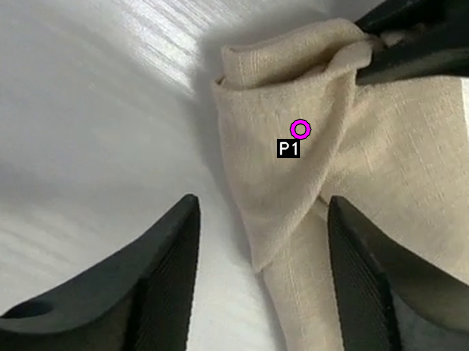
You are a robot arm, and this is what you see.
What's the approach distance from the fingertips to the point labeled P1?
Around 3.2 cm forward.
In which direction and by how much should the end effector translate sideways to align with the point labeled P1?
Roughly 1.2 cm to the right.
